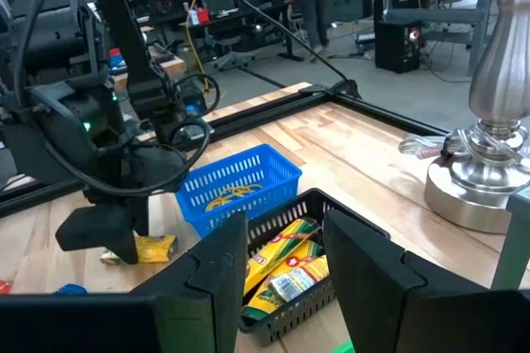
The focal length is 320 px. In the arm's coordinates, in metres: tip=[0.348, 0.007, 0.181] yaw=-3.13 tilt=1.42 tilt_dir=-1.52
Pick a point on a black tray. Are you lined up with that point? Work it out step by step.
Black tray: at (314, 202)
Spot straight below the gripper: below the image
Gap right in the image: about 0.016 m
Gap up in the image: about 0.217 m
Image right, in the arm's axes = (cos(yaw), sin(yaw)) = (cos(-3.13), sin(-3.13)) = (-1.000, -0.012)
Image up, in the arm's axes = (-sin(yaw), cos(yaw)) = (0.012, -1.000)
Move = gap right * image right + gap up * image up = 0.016 * (-1.000, -0.012) + 0.217 * (0.012, -1.000) = (-0.013, -0.217) m
New position = tip + move = (0.348, 0.007) + (-0.013, -0.217) = (0.335, -0.210) m
Distance to move = sqrt((-0.013)^2 + (-0.217)^2) = 0.217 m
Lined up (within 0.02 m)? 0.217 >= 0.02, so no
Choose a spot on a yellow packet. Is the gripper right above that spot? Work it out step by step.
Yellow packet: at (303, 226)
Spot straight below the gripper: below the image
Gap right in the image: about -0.001 m
Gap up in the image: about 0.179 m
Image right, in the arm's axes = (cos(yaw), sin(yaw)) = (cos(-3.13), sin(-3.13)) = (-1.000, -0.012)
Image up, in the arm's axes = (-sin(yaw), cos(yaw)) = (0.012, -1.000)
Move = gap right * image right + gap up * image up = -0.001 * (-1.000, -0.012) + 0.179 * (0.012, -1.000) = (0.003, -0.179) m
New position = tip + move = (0.348, 0.007) + (0.003, -0.179) = (0.351, -0.172) m
Distance to move = sqrt(0.003^2 + (-0.179)^2) = 0.179 m
Lined up (within 0.02 m)? 0.179 >= 0.02, so no
